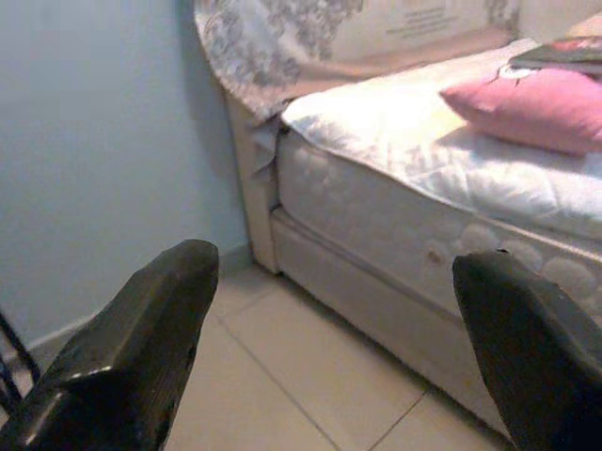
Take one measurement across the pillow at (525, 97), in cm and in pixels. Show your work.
Real size ≈ 10.2 cm
Edges: (517, 142), (531, 71)
Size in the image = √((531 - 517)² + (142 - 71)²) = 72 px
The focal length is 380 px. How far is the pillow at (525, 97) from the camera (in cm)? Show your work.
Depth = focal length · real size / size in the image = 380 · 10.2 / 72 = 53.8 cm
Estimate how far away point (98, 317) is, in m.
0.07
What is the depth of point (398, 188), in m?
0.70
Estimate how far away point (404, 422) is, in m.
0.80
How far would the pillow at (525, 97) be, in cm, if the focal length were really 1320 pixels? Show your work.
Depth = focal length · real size / size in the image = 1320 · 10.2 / 72 = 187.0 cm
